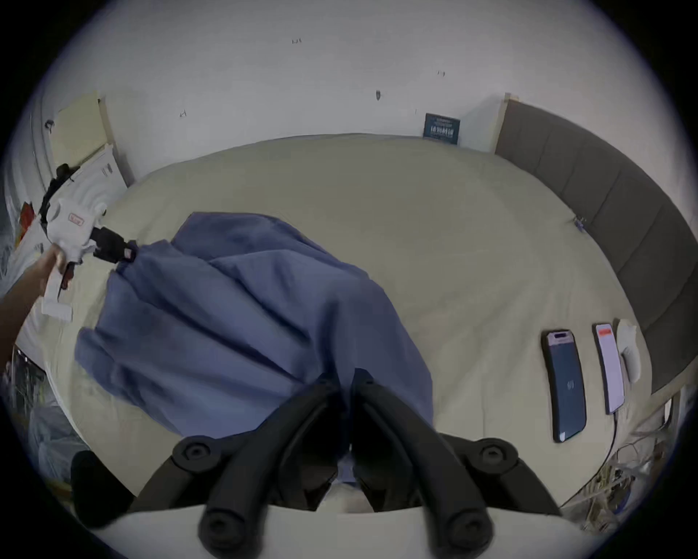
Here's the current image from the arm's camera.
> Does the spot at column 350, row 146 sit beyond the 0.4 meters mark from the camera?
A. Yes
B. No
A. Yes
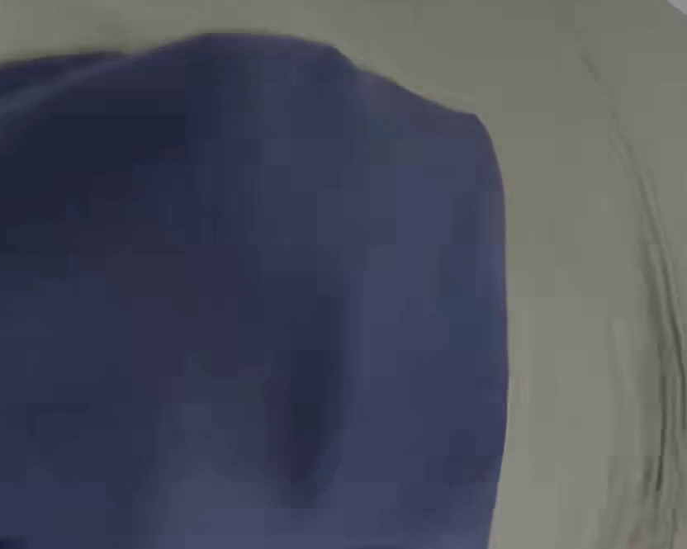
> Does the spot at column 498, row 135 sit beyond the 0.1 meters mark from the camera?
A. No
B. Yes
B. Yes
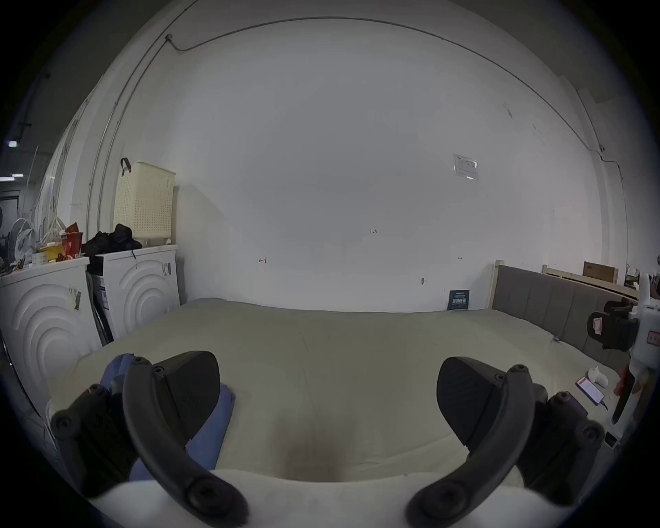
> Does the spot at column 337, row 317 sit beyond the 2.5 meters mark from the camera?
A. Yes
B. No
B. No
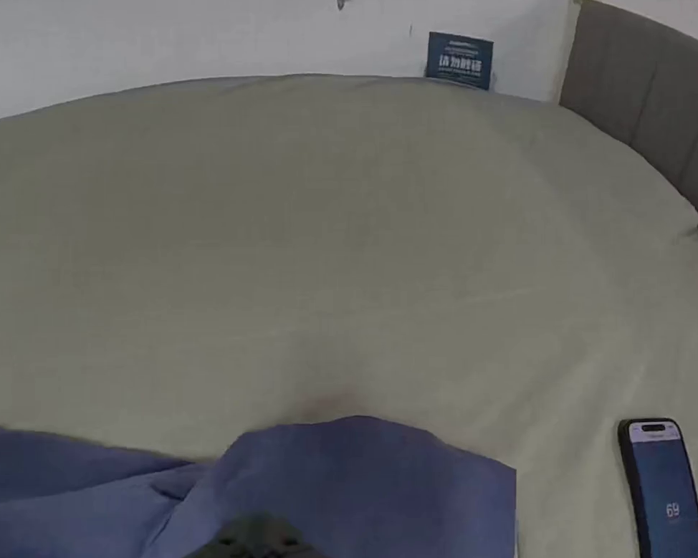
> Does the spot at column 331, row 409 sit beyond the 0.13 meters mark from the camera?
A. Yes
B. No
A. Yes
